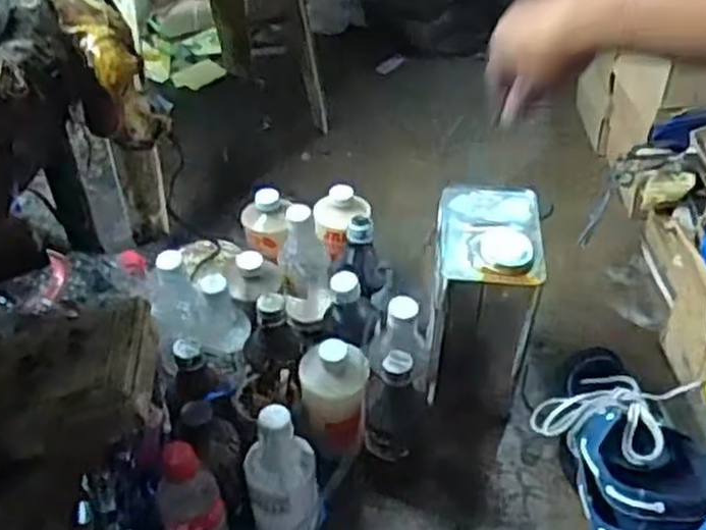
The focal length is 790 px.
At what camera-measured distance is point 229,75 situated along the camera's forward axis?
5.067ft

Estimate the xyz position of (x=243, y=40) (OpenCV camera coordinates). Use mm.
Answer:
(-204, -421, 1478)

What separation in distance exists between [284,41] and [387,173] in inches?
17.76

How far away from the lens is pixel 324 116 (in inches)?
53.31

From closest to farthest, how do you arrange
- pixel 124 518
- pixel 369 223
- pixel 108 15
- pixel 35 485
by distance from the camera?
1. pixel 108 15
2. pixel 35 485
3. pixel 124 518
4. pixel 369 223

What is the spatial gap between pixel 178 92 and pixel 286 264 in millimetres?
628

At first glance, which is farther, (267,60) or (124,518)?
(267,60)

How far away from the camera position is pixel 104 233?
3.939ft

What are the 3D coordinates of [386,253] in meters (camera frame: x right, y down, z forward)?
(0.046, -0.016, 1.091)

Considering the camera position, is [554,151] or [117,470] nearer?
[117,470]

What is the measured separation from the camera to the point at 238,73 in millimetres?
1547

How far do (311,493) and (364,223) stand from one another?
1.017 feet

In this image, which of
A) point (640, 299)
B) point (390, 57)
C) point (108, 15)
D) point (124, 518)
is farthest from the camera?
point (390, 57)

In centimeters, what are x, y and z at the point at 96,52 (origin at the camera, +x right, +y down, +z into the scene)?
(-16.2, -13.4, 49.8)

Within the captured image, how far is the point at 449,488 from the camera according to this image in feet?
2.87

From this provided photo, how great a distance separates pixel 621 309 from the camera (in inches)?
41.21

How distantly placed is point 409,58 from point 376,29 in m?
0.10

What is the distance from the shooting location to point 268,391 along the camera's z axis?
0.80 m

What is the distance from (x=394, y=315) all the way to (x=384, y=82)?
2.804ft

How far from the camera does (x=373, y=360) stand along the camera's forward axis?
832mm

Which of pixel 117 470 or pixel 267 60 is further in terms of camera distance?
pixel 267 60

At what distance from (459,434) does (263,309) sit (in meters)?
0.29

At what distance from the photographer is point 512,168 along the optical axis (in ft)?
4.20
